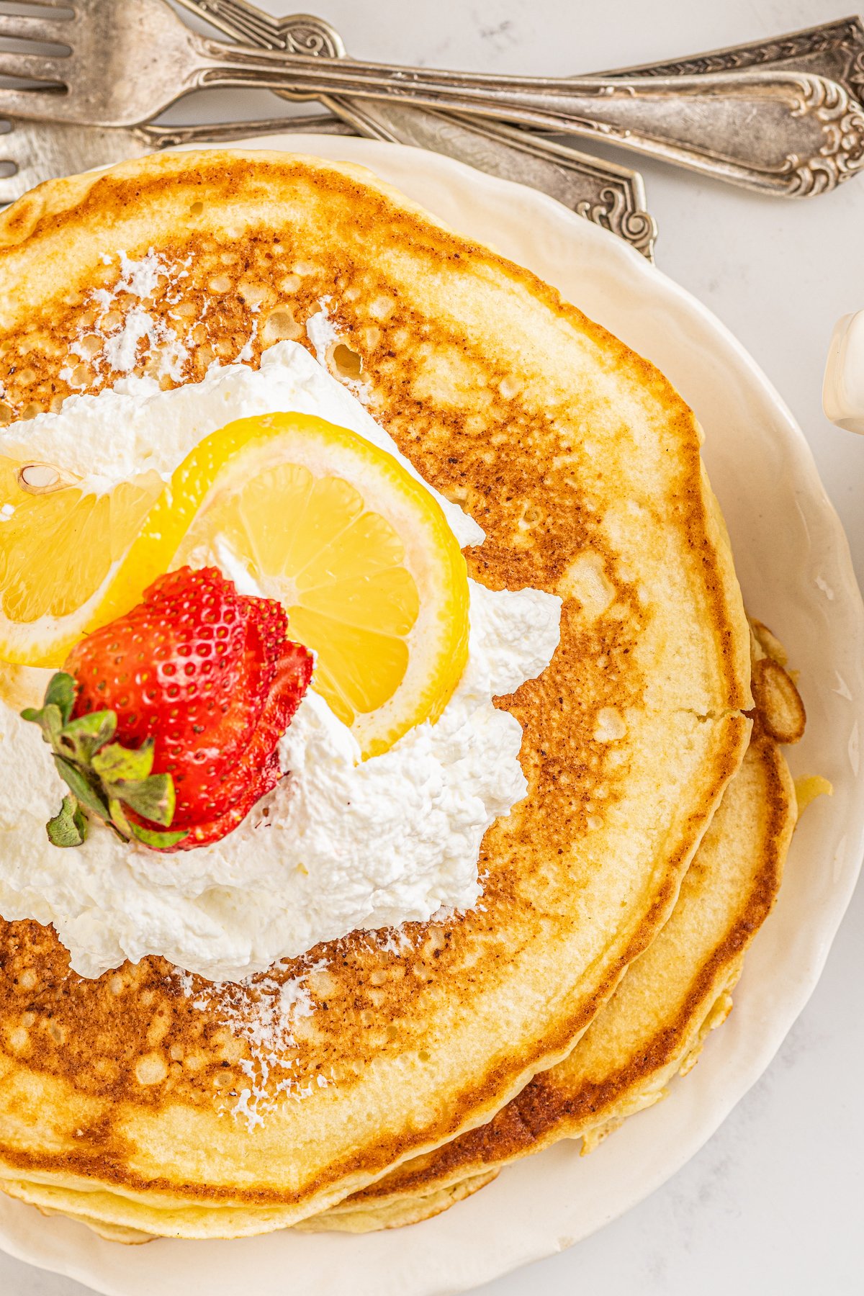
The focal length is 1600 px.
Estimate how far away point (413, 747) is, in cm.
29.1
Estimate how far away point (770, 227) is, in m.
0.385
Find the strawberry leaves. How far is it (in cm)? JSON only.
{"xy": [101, 774], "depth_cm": 25.6}
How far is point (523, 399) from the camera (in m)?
0.337
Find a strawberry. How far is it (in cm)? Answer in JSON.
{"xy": [175, 713], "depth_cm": 25.9}
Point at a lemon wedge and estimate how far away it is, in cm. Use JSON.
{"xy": [315, 561], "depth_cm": 28.4}
